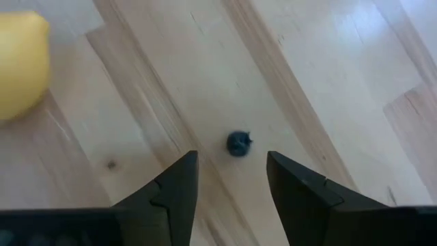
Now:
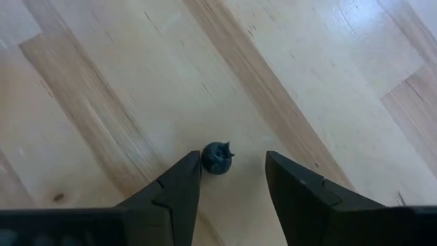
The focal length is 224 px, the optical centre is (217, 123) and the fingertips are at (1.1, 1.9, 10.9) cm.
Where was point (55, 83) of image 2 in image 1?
[114, 70]
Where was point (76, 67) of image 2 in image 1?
[131, 57]
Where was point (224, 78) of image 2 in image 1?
[254, 78]
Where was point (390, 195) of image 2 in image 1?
[382, 189]
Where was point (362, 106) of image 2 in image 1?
[366, 112]
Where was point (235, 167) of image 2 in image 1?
[255, 150]
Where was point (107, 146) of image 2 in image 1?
[153, 127]
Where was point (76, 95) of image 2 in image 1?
[131, 81]
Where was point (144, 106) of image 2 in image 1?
[186, 96]
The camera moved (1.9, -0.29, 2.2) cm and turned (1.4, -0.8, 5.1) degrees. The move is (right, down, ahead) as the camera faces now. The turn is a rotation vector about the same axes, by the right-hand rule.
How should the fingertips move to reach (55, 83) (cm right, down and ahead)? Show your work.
Same point in image 1: (114, 70)
Lens distortion: small
With the camera's turn undone = (114, 70) rotated by (-1.4, 0.8, -5.1) degrees = (114, 85)
Shift in x = 114 - 55 = 59 px
Pixels from centre = 114 - 217 = -103 px
Depth = (focal length × move right - pixels from centre × move ahead) / shift = (224 × 1.9 - (-103) × 2.2) / 59 = (425.6 - (-226.6)) / 59 = 652.2 / 59 = 11.1 cm
Right of the camera = (x - centre x) × depth / focal length = (55 - 217) × 11.1 / 224 = -8.0 cm
Down from the camera = (y - centre y) × depth / focal length = (83 - 123) × 11.1 / 224 = -2.0 cm
From the fingertips = (right, down, depth) - fingertips = (-8.0, -2.0, 11.1) - (1.1, 1.9, 10.9) = (-9.1, -3.9, 0.2) cm
If I closed now, would that point be between the fingertips? no
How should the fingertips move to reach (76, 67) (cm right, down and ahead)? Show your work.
Same point in image 1: (131, 57)
Lens distortion: small
With the camera's turn undone = (131, 57) rotated by (-1.4, 0.8, -5.1) degrees = (130, 71)
Shift in x = 130 - 76 = 54 px
Pixels from centre = 130 - 217 = -87 px
Depth = (focal length × move right - pixels from centre × move ahead) / shift = (224 × 1.9 - (-87) × 2.2) / 54 = (425.6 - (-191.4)) / 54 = 617 / 54 = 11.4 cm
Right of the camera = (x - centre x) × depth / focal length = (76 - 217) × 11.4 / 224 = -7.2 cm
Down from the camera = (y - centre y) × depth / focal length = (67 - 123) × 11.4 / 224 = -2.9 cm
From the fingertips = (right, down, depth) - fingertips = (-7.2, -2.9, 11.4) - (1.1, 1.9, 10.9) = (-8.3, -4.8, 0.5) cm
If I closed now, would that point be between the fingertips? no
